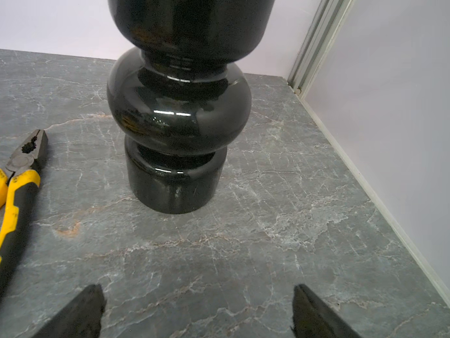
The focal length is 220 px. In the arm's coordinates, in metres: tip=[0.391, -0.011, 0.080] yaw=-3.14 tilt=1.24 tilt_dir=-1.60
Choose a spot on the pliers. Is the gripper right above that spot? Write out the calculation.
Pliers: at (11, 184)
Going straight down, the gripper lands at: (183, 334)
Offset right in the picture ≈ -0.145 m
Offset up in the picture ≈ 0.086 m
Picture right, in the arm's axes = (cos(yaw), sin(yaw)) = (cos(-3.14), sin(-3.14)) = (-1.000, -0.002)
Picture up, in the arm's axes = (-sin(yaw), cos(yaw)) = (0.002, -1.000)
Move = offset right × picture right + offset up × picture up = -0.145 × (-1.000, -0.002) + 0.086 × (0.002, -1.000) = (0.145, -0.086) m
Target = tip + move = (0.391, -0.011) + (0.145, -0.086) = (0.536, -0.097) m
Length of the move = √(0.145² + (-0.086)²) = 0.169 m
Lined up (within 0.02 m)? 0.169 ≥ 0.02, so no
